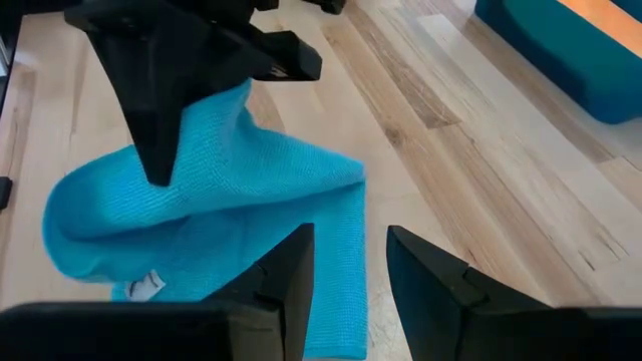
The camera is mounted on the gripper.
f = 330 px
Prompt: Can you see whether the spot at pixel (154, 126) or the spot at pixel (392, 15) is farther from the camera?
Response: The spot at pixel (392, 15).

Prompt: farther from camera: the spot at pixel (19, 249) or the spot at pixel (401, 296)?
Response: The spot at pixel (19, 249).

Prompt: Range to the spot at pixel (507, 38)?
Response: 16.0 inches.

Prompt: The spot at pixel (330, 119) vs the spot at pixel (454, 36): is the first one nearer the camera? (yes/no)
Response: Yes.

